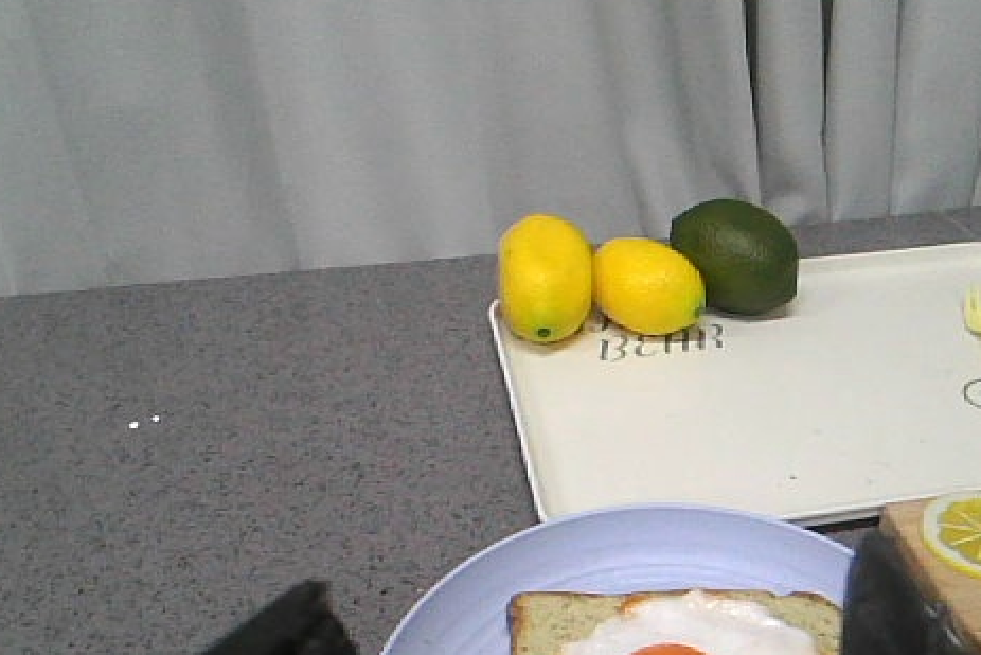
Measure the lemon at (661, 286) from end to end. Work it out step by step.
Actual span: about 6.6 cm
Edge pixels: (594, 286), (702, 286)
Apparent span = 702 - 594 = 108 px
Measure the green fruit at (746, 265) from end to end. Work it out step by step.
Actual span: about 7.9 cm
Edge pixels: (707, 202), (774, 308)
Apparent span = sqrt((774 - 707)^2 + (308 - 202)^2) = 125 px
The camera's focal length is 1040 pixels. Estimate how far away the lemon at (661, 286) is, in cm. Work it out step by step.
Distance = focal length * actual span / apparent span = 1040 * 6.6 / 108 = 63.6 cm
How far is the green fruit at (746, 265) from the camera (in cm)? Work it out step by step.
Distance = focal length * actual span / apparent span = 1040 * 7.9 / 125 = 65.7 cm
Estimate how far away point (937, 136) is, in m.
0.792
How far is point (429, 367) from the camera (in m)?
0.625
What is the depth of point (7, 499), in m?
0.523
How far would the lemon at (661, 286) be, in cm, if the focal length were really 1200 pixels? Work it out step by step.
Distance = focal length * actual span / apparent span = 1200 * 6.6 / 108 = 73.3 cm
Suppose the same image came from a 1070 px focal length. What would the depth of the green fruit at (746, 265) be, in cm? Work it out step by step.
Distance = focal length * actual span / apparent span = 1070 * 7.9 / 125 = 67.6 cm
